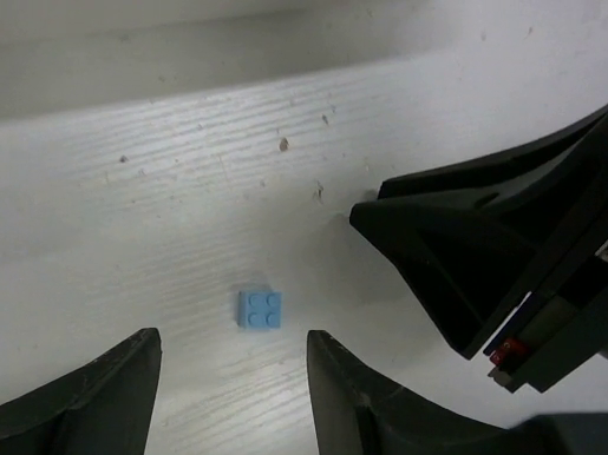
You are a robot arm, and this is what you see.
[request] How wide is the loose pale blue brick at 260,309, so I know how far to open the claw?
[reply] 1.9cm
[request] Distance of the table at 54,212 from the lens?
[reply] 17.9cm
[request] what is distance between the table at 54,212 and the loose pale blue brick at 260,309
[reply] 9.1cm
